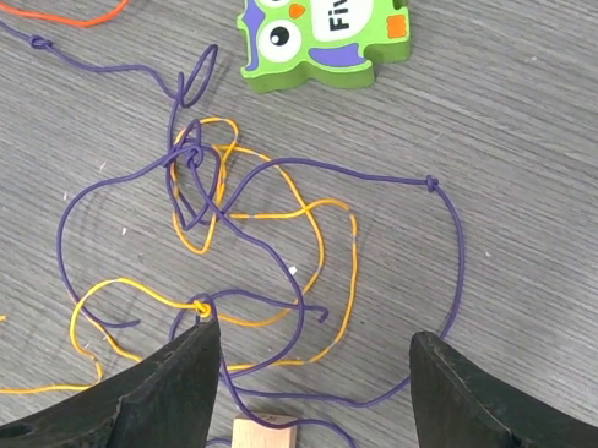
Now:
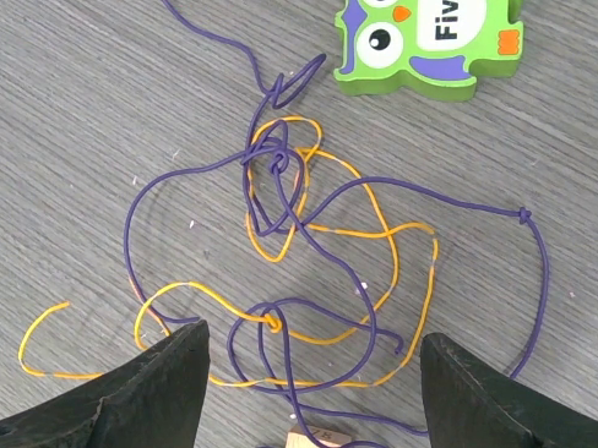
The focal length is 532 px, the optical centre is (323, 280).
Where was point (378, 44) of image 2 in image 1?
[278, 40]
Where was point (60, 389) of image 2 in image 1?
[12, 409]
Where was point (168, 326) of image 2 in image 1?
[110, 332]
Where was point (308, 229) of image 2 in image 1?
[230, 218]
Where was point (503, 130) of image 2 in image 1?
[405, 109]
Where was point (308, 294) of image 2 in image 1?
[241, 284]
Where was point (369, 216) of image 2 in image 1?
[289, 202]
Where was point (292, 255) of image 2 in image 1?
[221, 248]
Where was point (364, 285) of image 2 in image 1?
[293, 269]
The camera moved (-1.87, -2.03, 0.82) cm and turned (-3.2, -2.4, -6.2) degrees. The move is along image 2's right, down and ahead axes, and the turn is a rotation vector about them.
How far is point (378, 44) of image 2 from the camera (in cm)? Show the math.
Same point in image 1: (278, 40)
Lens distortion: small
Without the rotation = (278, 40) rotated by (3.2, 2.4, 6.2) degrees = (328, 1)
Disparity in x = 328 − 378 = -50 px
Pixels from centre = 328 − 323 = 5 px
Depth = (focal length × move right − pixels from centre × move ahead) ÷ disparity = (532 × (-1.87) − 5 × 0.82) ÷ (-50) = (-994.84 − 4.1) ÷ (-50) = -998.94 ÷ (-50) = 20.0 cm
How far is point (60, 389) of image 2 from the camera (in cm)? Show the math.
Same point in image 1: (12, 409)
Lens distortion: small
Without the rotation = (12, 409) rotated by (3.2, 2.4, 6.2) degrees = (34, 344)
Disparity in y = 344 − 389 = -45 px
Pixels from centre = 344 − 280 = 64 px
Depth = (focal length × move down − pixels from centre × move ahead) ÷ disparity = (532 × (-2.03) − 64 × 0.82) ÷ (-45) = (-1079.96 − 52.48) ÷ (-45) = -1132.44 ÷ (-45) = 25.2 cm
